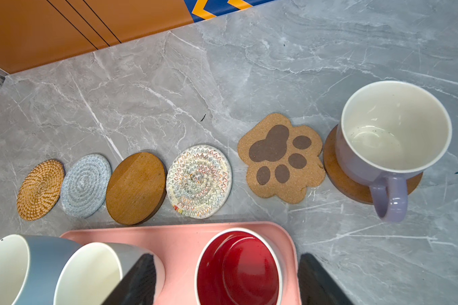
(1) In the gripper frame, how far must I translate up or down so I'm aligned with the light blue cup at 6,274?
Solution: down: 19.2 cm
(2) Tell me how far the end effector's fingertips are from the red-inside mug at 238,272.
Solution: 21.3 cm
(3) Along the approach direction, how far must the gripper still advance to reach the light blue cup at 6,274?
Solution: 12.5 cm
(4) To get my fingers lined up with the light blue cup at 6,274, which way and how far do I move sideways?
Solution: left: 28.2 cm
(5) How far is the grey woven at 85,183 displaced sideways from the gripper fingers?
Solution: left: 25.2 cm
(6) How far left or right of the fingertips is the lavender mug at 394,129?
Solution: right: 20.0 cm
